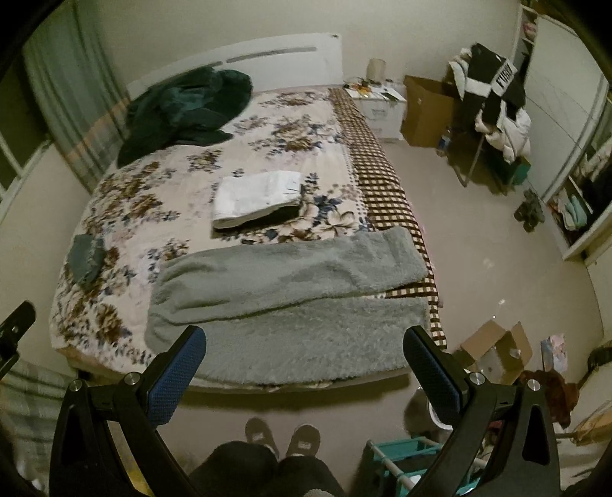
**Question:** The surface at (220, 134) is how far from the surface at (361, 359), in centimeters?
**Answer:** Close to 119.7 centimeters.

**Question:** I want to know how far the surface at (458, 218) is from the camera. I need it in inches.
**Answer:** It's about 54.3 inches away.

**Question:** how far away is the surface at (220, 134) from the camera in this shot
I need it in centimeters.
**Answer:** 105.9 centimeters from the camera.

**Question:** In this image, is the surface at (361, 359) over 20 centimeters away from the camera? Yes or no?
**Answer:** yes

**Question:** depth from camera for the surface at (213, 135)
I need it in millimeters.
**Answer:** I'd say 1058 millimeters.

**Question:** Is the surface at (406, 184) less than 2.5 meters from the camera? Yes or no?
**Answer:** yes

